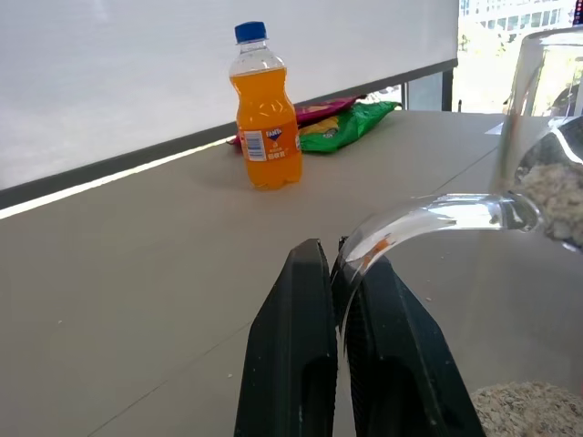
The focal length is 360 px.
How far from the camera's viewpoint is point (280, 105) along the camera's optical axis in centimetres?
37.6

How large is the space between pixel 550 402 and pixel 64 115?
0.70 metres

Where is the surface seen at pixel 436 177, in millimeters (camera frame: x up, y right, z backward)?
(42, 143, -353)

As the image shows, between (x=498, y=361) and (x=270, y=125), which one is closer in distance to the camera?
(x=498, y=361)

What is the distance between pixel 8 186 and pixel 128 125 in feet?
0.71

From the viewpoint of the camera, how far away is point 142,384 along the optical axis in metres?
0.18

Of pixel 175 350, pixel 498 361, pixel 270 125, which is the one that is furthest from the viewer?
pixel 270 125

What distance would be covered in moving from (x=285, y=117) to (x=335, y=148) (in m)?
0.12

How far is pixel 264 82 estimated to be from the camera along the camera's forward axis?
36.2 cm

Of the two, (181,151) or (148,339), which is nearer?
(148,339)

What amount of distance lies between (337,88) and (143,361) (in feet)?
3.09

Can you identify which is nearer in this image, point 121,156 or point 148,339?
point 148,339

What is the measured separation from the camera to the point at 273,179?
401mm

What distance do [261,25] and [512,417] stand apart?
36.3cm

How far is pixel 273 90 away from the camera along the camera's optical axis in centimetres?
36.8

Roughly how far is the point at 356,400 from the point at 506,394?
0.10 metres

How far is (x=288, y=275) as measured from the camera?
7.5 centimetres

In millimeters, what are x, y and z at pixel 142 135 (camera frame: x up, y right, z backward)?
(164, -287, -680)

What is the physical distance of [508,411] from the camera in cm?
12.8

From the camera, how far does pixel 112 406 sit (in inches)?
6.66

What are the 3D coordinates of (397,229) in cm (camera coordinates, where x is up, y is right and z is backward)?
(-0.2, 2.4, -8.1)

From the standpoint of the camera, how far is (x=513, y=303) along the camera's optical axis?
0.584ft

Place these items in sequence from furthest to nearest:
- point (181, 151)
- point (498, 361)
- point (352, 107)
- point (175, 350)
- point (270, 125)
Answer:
point (181, 151) > point (352, 107) > point (270, 125) > point (175, 350) > point (498, 361)
